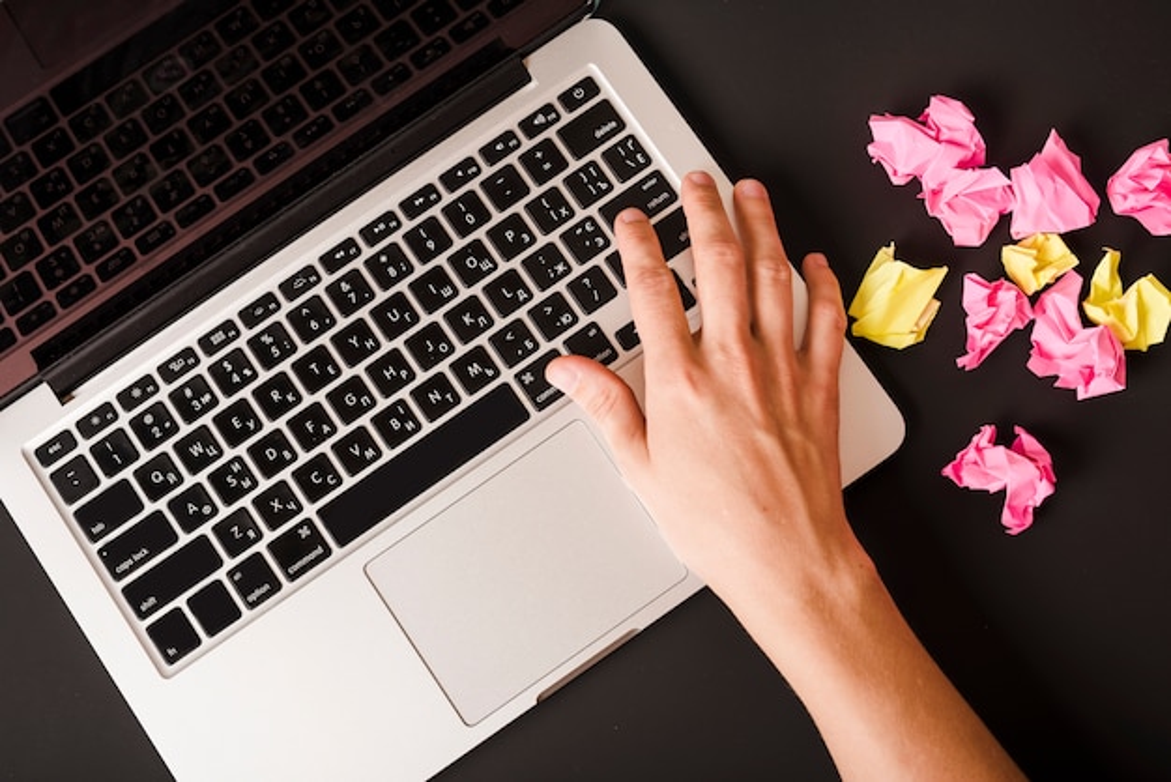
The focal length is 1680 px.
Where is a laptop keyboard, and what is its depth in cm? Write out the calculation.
Position in the image: (360, 378)
Edges: (101, 575), (651, 148)
Size in pixels = √((651 − 101)² + (575 − 148)²) = 696 px
Physical size ≈ 27.8 cm
Depth = focal length × physical size ÷ size in pixels = 1680 × 27.8 ÷ 696 = 67.1 cm
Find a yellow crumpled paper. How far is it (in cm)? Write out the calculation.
Position in the image: (895, 302)
Edges: (874, 341), (913, 266)
Size in pixels = √((913 − 874)² + (341 − 266)²) = 85 px
Physical size ≈ 3.4 cm
Depth = focal length × physical size ÷ size in pixels = 1680 × 3.4 ÷ 85 = 67.2 cm
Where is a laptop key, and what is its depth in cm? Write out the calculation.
Position in the image: (173, 577)
Edges: (130, 605), (214, 549)
Size in pixels = √((214 − 130)² + (605 − 549)²) = 101 px
Physical size ≈ 4.0 cm
Depth = focal length × physical size ÷ size in pixels = 1680 × 4.0 ÷ 101 = 66.5 cm
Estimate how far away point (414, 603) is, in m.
0.662
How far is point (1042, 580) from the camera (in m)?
0.658
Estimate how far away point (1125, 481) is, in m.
0.661
